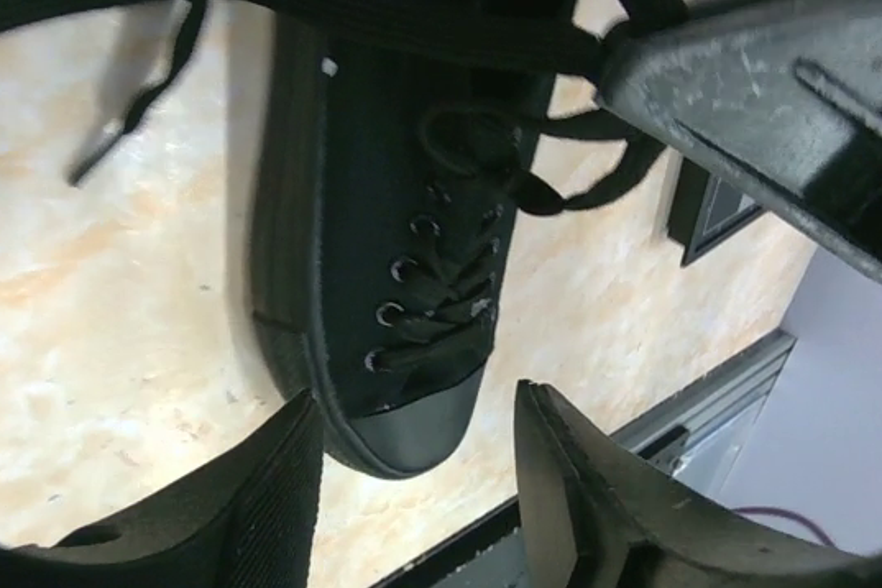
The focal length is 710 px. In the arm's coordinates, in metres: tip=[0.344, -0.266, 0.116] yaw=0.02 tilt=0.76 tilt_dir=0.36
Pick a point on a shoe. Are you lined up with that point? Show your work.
Shoe: at (427, 38)
Spot straight below the gripper: (201, 223)
Gap right in the image ≈ 0.031 m
Gap up in the image ≈ 0.061 m
Image right, in the arm's axes = (cos(yaw), sin(yaw)) = (cos(0.02), sin(0.02)) = (1.000, 0.020)
Image up, in the arm's axes = (-sin(yaw), cos(yaw)) = (-0.020, 1.000)
Move = gap right · image right + gap up · image up = 0.031 · (1.000, 0.020) + 0.061 · (-0.020, 1.000) = (0.030, 0.062) m
New position = tip + move = (0.344, -0.266) + (0.030, 0.062) = (0.374, -0.204) m
Distance to move = √(0.030² + 0.062²) = 0.069 m
Lined up (within 0.02 m)? 0.069 ≥ 0.02, so no
